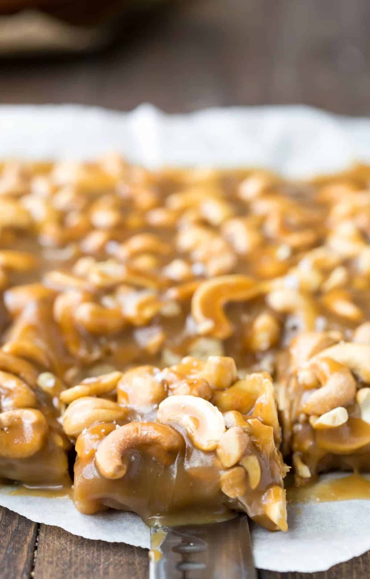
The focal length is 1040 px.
* **nearest pick (the cashew nut @ x=137, y=441, the point at x=113, y=329):** the cashew nut @ x=137, y=441
* **sensor-to-point at x=326, y=213 distance:** 394 mm
* **camera range to the chopped nut piece @ x=232, y=446:** 277 mm
* **relative depth the point at x=203, y=220 wrt the caramel cashew bar @ x=180, y=445:** 101 mm
